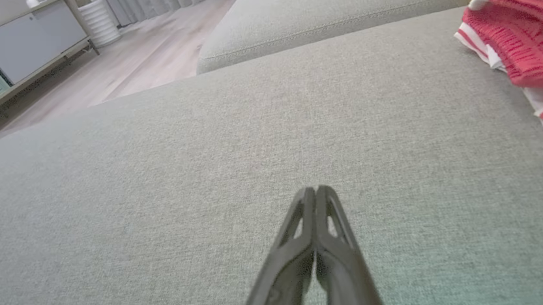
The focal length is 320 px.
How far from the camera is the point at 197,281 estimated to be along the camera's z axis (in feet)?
0.58

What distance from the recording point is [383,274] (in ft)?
0.47

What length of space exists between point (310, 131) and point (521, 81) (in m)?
0.14

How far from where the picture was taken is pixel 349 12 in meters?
0.59

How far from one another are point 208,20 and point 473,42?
277.5 cm

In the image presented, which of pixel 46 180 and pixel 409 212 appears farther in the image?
pixel 46 180

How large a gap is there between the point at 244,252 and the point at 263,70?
0.789 ft

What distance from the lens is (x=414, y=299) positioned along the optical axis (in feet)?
0.43

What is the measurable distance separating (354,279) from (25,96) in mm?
3220

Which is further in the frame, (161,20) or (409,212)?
(161,20)

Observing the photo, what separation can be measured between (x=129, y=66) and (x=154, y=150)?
2.26m

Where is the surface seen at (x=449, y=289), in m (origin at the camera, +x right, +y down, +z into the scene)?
(0.077, 0.059, 0.127)

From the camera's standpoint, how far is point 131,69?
224.1 centimetres

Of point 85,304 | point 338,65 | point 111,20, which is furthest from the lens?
point 111,20

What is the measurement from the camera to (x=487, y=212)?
5.65 inches

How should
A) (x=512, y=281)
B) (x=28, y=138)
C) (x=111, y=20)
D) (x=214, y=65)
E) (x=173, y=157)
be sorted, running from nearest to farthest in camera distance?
1. (x=512, y=281)
2. (x=173, y=157)
3. (x=28, y=138)
4. (x=214, y=65)
5. (x=111, y=20)

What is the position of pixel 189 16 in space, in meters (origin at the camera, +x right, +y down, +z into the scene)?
(-0.754, -1.264, 3.179)

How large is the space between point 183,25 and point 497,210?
3.07 meters

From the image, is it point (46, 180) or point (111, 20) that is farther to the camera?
point (111, 20)

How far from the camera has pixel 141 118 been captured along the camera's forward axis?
0.37 metres

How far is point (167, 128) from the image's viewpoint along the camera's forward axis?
1.061ft

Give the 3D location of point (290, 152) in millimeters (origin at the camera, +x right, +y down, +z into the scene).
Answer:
(14, 0, 227)

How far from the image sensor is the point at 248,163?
0.768 feet
